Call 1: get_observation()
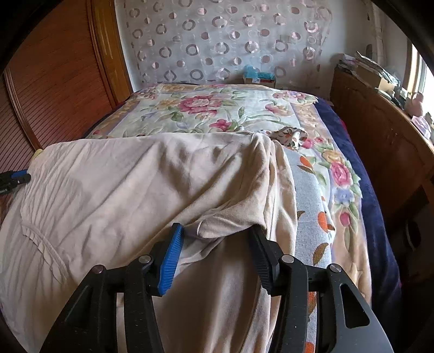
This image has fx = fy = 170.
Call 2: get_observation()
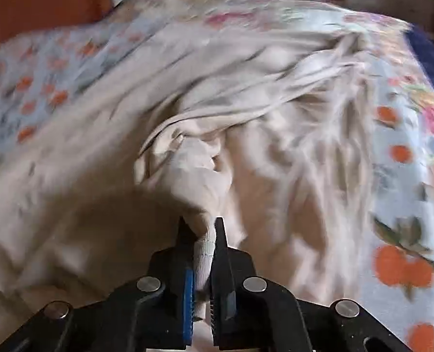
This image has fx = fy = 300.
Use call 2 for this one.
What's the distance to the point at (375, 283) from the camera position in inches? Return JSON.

{"answer_in": 6.1}

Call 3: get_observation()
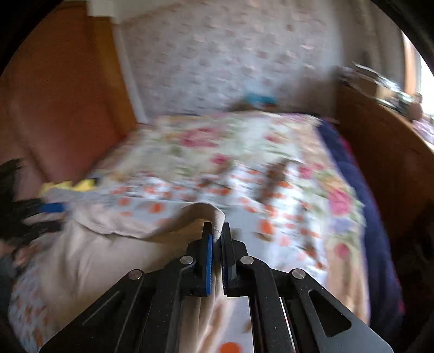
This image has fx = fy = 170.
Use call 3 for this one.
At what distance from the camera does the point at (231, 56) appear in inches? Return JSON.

{"answer_in": 49.8}

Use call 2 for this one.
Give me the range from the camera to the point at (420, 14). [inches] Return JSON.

{"answer_in": 53.0}

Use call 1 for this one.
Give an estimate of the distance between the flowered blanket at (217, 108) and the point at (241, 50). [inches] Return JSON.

{"answer_in": 38.8}

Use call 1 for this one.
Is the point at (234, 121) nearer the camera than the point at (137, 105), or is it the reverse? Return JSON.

{"answer": "point at (234, 121)"}

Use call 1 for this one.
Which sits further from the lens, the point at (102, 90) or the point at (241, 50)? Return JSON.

{"answer": "point at (241, 50)"}

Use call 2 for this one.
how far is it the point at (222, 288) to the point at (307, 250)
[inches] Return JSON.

{"answer_in": 3.5}

